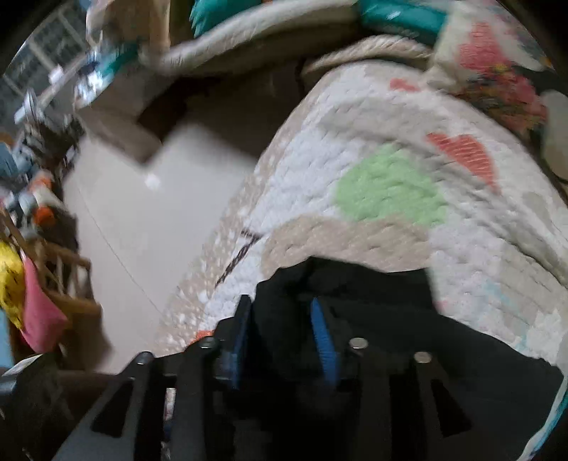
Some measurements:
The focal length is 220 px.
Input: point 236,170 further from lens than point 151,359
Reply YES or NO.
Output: YES.
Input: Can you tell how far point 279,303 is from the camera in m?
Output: 0.121 m.
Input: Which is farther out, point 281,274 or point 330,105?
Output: Point 330,105.
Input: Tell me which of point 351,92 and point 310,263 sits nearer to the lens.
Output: Point 310,263.
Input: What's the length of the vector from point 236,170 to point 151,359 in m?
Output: 0.673 m.
